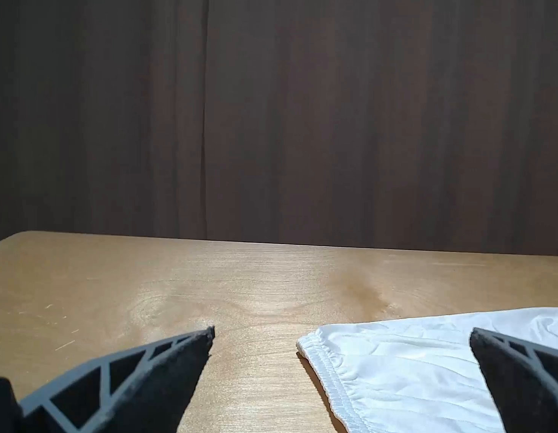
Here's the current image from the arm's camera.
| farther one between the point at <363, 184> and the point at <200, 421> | the point at <363, 184> |
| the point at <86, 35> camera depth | 92 cm |
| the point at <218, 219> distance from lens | 101 cm |
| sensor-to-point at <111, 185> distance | 100 cm |
